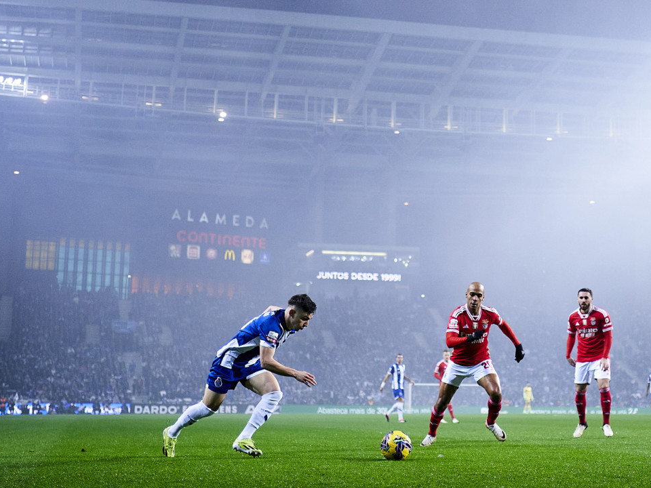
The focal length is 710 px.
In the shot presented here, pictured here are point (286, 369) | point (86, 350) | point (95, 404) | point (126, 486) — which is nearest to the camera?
point (126, 486)

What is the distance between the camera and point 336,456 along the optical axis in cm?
985

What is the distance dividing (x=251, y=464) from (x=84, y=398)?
3027 cm

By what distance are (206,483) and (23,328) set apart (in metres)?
37.9

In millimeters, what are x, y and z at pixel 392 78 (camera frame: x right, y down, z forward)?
(4370, -10741, 46203)

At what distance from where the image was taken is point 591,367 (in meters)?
13.4

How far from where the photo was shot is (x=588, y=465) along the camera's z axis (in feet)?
26.3

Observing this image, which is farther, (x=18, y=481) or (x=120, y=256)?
(x=120, y=256)

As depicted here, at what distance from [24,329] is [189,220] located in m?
15.8

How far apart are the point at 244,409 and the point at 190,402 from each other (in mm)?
2790

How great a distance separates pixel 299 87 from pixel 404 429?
32.7 m

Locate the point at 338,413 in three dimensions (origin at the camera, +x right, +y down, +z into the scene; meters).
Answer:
(0.68, 8.80, 36.97)

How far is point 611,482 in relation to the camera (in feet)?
21.6

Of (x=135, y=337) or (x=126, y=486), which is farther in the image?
(x=135, y=337)

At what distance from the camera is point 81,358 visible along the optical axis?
3952cm

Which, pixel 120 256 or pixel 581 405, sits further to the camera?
pixel 120 256

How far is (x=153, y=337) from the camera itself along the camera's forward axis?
44.8m

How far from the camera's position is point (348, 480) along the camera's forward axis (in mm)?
6870

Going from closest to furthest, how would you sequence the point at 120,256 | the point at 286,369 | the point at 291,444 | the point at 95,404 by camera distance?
the point at 286,369
the point at 291,444
the point at 95,404
the point at 120,256

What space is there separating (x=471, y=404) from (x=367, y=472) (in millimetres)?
33481

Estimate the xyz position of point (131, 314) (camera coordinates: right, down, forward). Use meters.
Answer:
(-12.71, 4.59, 46.70)

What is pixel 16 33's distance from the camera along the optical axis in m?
40.7

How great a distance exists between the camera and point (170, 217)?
5276cm
